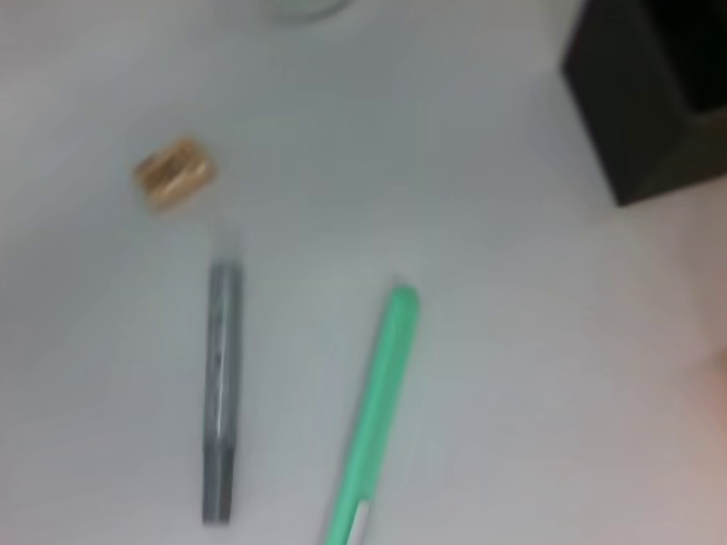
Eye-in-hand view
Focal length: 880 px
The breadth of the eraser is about 1 inch.
